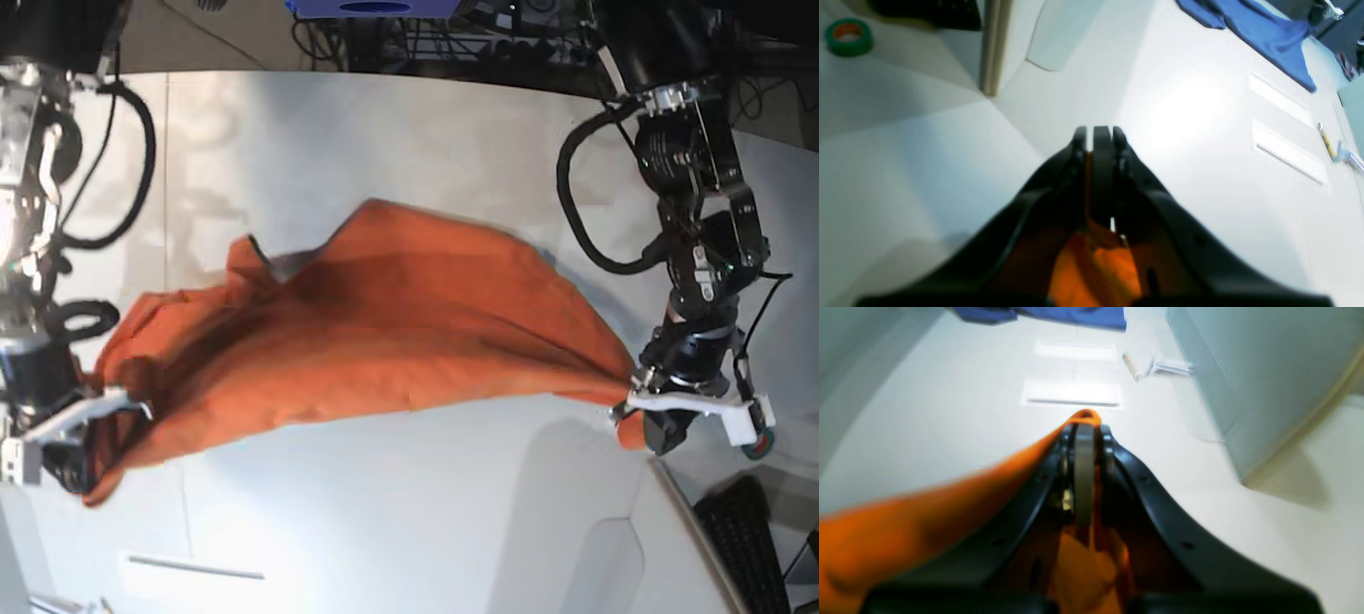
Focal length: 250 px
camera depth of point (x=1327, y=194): 53.9cm
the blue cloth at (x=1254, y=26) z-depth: 81.8cm
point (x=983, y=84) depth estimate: 35.0cm
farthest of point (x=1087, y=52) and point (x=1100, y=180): Point (x=1087, y=52)
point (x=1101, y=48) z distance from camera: 50.7cm
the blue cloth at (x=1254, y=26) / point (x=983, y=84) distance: 89.1cm
